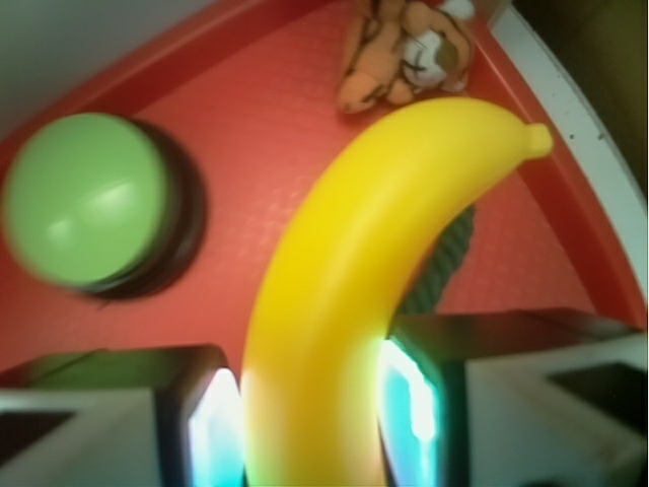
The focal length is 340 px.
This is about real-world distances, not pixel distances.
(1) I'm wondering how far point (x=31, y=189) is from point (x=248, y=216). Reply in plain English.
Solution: 9.4 centimetres
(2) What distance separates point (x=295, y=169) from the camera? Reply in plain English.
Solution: It's 16.5 centimetres away.
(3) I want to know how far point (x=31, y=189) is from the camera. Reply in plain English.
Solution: Around 13.4 centimetres.
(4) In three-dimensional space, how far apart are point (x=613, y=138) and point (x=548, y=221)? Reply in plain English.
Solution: Somewhere around 6.9 centimetres.
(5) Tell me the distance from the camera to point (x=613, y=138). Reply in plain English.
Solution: 16.8 centimetres, roughly.
